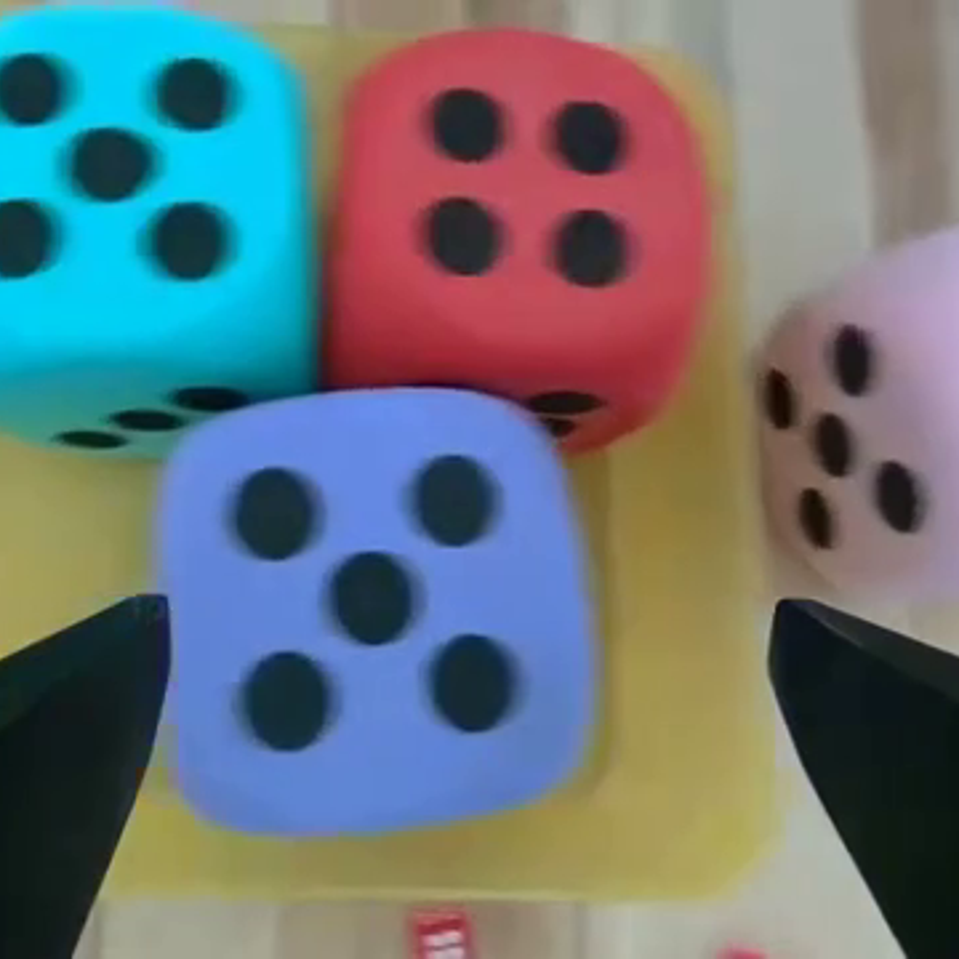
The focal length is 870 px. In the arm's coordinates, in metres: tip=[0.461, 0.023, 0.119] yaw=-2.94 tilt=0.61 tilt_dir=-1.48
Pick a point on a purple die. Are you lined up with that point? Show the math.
Purple die: pixel (371, 560)
Where the gripper would land if lowered straight down: (436, 648)
Offset right in the image ~ -0.011 m
Offset up in the image ~ 0.016 m
Image right, in the arm's axes = (cos(yaw), sin(yaw)) = (cos(-2.94), sin(-2.94)) = (-0.980, -0.200)
Image up, in the arm's axes = (-sin(yaw), cos(yaw)) = (0.200, -0.980)
Move = offset right * image right + offset up * image up = -0.011 * (-0.980, -0.200) + 0.016 * (0.200, -0.980) = (0.014, -0.013) m
New position = tip + move = (0.461, 0.023) + (0.014, -0.013) = (0.475, 0.010) m
Distance to move = sqrt(0.014**2 + (-0.013)**2) = 0.019 m
Lined up (within 0.02 m)? 0.019 < 0.02, so yes
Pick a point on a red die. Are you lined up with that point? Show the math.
Red die: pixel (518, 265)
Where the gripper would land if lowered straight down: (436, 648)
Offset right in the image ~ 0.017 m
Offset up in the image ~ 0.074 m
Image right, in the arm's axes = (cos(yaw), sin(yaw)) = (cos(-2.94), sin(-2.94)) = (-0.980, -0.200)
Image up, in the arm's axes = (-sin(yaw), cos(yaw)) = (0.200, -0.980)
Move = offset right * image right + offset up * image up = 0.017 * (-0.980, -0.200) + 0.074 * (0.200, -0.980) = (-0.002, -0.076) m
New position = tip + move = (0.461, 0.023) + (-0.002, -0.076) = (0.459, -0.053) m
Distance to move = sqrt((-0.002)**2 + (-0.076)**2) = 0.076 m
Lined up (within 0.02 m)? 0.076 >= 0.02, so no
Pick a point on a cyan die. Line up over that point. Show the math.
Cyan die: pixel (105, 169)
Where the gripper would land if lowered straight down: (436, 648)
Offset right in the image ~ -0.064 m
Offset up in the image ~ 0.091 m
Image right, in the arm's axes = (cos(yaw), sin(yaw)) = (cos(-2.94), sin(-2.94)) = (-0.980, -0.200)
Image up, in the arm's axes = (-sin(yaw), cos(yaw)) = (0.200, -0.980)
Move = offset right * image right + offset up * image up = -0.064 * (-0.980, -0.200) + 0.091 * (0.200, -0.980) = (0.081, -0.076) m
New position = tip + move = (0.461, 0.023) + (0.081, -0.076) = (0.542, -0.053) m
Distance to move = sqrt(0.081**2 + (-0.076)**2) = 0.111 m
Lined up before moving (within 0.02 m)? 0.111 >= 0.02, so no
